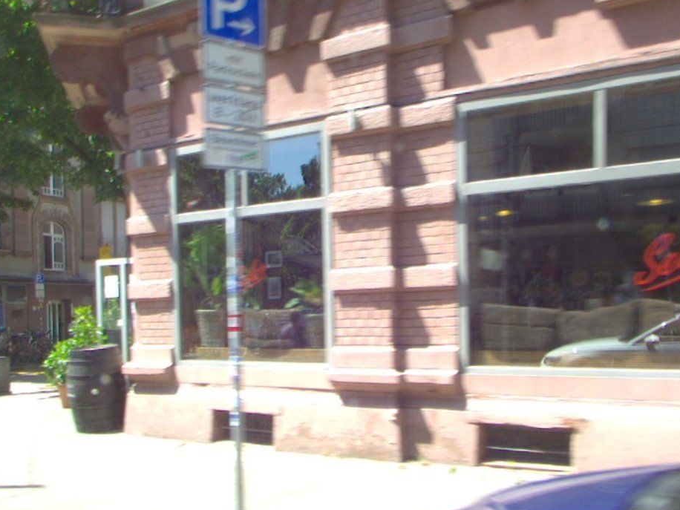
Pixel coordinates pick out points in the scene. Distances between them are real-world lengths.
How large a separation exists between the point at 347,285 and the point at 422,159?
4.22 ft

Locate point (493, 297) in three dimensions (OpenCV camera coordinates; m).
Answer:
(1.98, 0.53, 9.39)

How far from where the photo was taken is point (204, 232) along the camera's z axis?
28.5 ft

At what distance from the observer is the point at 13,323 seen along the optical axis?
3117cm

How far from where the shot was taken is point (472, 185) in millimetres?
6401

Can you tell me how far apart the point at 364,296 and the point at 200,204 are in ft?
9.73

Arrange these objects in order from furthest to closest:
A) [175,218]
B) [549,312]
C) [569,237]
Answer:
[569,237]
[175,218]
[549,312]

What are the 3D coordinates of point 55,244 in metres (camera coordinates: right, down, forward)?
(-13.17, -0.45, 33.80)

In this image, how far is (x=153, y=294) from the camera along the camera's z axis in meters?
8.12

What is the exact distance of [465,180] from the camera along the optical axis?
6993mm

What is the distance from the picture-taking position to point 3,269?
31.1m

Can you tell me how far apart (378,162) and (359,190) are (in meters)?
0.32

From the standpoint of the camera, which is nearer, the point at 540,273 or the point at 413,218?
the point at 413,218

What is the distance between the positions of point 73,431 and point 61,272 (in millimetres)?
26930

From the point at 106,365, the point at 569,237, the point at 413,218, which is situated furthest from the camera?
the point at 569,237

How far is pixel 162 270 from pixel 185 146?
153 inches

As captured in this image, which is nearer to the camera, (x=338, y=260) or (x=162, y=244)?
(x=338, y=260)

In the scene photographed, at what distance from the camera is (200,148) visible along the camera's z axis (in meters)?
4.53

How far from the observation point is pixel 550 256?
11301mm

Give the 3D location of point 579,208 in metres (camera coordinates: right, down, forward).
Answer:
(3.48, -0.64, 10.78)

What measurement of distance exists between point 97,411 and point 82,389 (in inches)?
12.0

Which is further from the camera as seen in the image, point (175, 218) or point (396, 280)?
point (175, 218)

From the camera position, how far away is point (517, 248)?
11792mm
